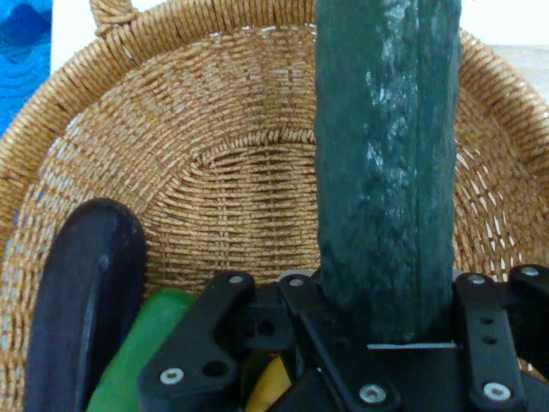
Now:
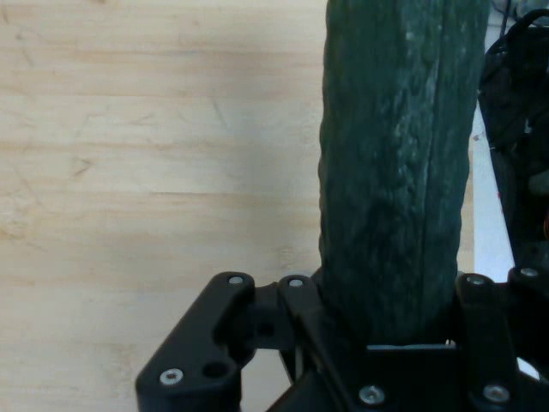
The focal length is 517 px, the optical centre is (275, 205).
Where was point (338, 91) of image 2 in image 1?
moved
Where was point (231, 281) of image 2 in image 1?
on the gripper
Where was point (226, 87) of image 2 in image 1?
out of view
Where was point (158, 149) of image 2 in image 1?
out of view
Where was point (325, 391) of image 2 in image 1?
on the gripper
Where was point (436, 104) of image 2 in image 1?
moved
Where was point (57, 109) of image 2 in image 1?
out of view
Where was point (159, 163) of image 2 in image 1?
out of view
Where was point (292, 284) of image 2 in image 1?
on the gripper
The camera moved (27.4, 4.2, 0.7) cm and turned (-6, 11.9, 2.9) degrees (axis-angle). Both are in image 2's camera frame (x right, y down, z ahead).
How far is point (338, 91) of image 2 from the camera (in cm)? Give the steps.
In image 1: it moved, so can't triangulate
Depth by eye: about 11.9 cm
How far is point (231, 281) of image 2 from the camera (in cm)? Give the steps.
In image 1: it moves with the camera, so can't triangulate
Depth by eye: about 14.9 cm
